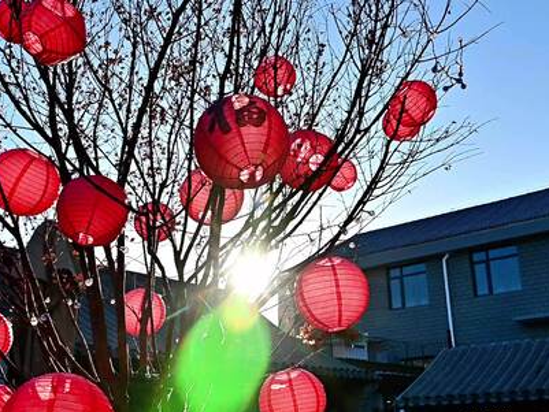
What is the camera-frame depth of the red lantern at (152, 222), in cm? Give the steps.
Edge pixels: (133, 222), (175, 222)
True span parallel to the image plane ≈ 27.5 cm
Span in pixels = 175 − 133 = 42 px
Focal length ≈ 700 px
Depth = focal length × true span / span in pixels = 700 × 27.5 / 42 = 458.3 cm
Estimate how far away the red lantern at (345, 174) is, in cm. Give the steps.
Edge pixels: (352, 161), (335, 191)
True span parallel to the image plane ≈ 24.5 cm
Span in pixels = √((352 − 335)² + (191 − 161)²) = 34 px
Depth = focal length × true span / span in pixels = 700 × 24.5 / 34 = 504.4 cm
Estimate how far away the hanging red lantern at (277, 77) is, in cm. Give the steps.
Edge pixels: (254, 76), (296, 76)
True span parallel to the image plane ≈ 28.5 cm
Span in pixels = 296 − 254 = 42 px
Depth = focal length × true span / span in pixels = 700 × 28.5 / 42 = 475.0 cm
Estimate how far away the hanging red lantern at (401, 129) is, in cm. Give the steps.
Edge pixels: (382, 119), (419, 132)
True span parallel to the image plane ≈ 26.3 cm
Span in pixels = √((419 − 382)² + (132 − 119)²) = 39 px
Depth = focal length × true span / span in pixels = 700 × 26.3 / 39 = 472.1 cm
